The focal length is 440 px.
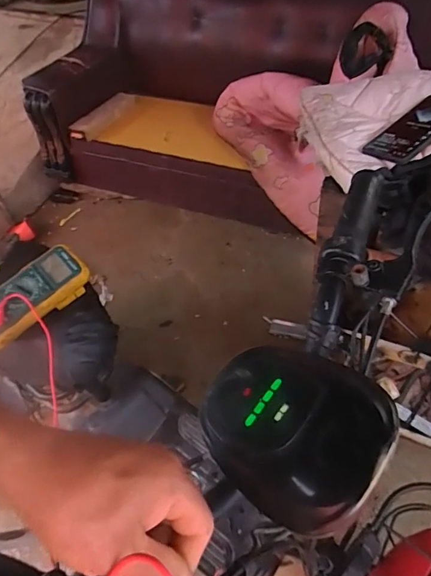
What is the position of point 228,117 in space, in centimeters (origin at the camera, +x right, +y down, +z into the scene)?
(5.1, -66.4, 168.8)

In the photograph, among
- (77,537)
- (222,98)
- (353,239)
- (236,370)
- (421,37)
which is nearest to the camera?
(77,537)

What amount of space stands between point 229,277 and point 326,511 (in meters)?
1.469

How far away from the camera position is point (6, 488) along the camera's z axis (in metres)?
0.250

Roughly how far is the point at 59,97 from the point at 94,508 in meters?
1.817

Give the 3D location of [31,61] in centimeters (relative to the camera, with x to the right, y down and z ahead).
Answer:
(-100.7, -124.0, 236.7)

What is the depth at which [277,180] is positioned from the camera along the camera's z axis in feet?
4.778

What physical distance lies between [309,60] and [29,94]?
110.6 cm

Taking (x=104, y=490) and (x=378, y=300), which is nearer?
(x=104, y=490)

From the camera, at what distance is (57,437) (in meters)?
0.276

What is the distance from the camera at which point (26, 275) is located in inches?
28.99

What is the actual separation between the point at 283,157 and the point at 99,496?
1415 mm

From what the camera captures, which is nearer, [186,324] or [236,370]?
[236,370]

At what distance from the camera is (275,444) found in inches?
12.46

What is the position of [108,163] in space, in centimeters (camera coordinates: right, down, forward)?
(-43.6, -50.8, 178.8)

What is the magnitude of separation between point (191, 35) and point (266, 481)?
6.365ft

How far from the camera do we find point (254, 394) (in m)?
0.358

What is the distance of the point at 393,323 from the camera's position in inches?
38.63

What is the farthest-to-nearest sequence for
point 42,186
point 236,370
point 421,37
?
point 42,186
point 421,37
point 236,370

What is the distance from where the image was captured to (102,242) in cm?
193.1

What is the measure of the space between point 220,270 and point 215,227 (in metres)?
0.251

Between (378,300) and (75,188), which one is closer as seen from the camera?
(378,300)

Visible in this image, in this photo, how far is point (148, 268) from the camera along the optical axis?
70.63 inches
